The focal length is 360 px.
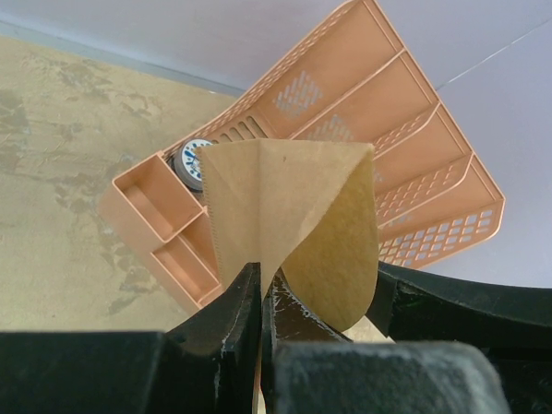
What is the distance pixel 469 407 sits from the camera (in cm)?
2.9

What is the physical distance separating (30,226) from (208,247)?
0.629 ft

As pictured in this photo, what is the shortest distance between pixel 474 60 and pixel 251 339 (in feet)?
2.553

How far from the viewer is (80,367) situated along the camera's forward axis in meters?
0.031

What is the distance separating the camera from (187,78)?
0.586m

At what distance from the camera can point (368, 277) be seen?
0.137m

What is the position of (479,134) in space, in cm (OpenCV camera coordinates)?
(39.4, -14.1, 68.4)

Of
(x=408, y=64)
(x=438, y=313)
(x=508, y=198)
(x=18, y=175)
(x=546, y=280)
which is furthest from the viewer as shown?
(x=508, y=198)

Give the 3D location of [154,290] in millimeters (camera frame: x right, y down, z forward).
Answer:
(-148, 103, 440)

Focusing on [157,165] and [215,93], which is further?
[215,93]

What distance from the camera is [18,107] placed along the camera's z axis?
0.416m

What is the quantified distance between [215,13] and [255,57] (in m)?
0.111

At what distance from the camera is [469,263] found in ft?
2.249

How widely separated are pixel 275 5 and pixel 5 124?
0.369 meters

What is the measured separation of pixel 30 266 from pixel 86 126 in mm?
184

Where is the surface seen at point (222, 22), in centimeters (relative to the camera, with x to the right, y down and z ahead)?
(-7.7, -26.2, 51.0)

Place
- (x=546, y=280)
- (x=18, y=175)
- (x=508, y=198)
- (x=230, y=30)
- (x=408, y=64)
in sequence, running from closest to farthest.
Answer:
(x=18, y=175)
(x=408, y=64)
(x=230, y=30)
(x=546, y=280)
(x=508, y=198)

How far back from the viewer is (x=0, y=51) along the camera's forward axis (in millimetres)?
425

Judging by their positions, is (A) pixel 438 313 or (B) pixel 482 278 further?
(B) pixel 482 278

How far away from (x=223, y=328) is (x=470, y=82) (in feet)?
2.589

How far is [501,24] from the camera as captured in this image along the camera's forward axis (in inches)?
23.51

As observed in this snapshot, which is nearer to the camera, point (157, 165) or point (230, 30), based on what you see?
point (157, 165)

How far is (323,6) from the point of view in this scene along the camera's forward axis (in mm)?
516
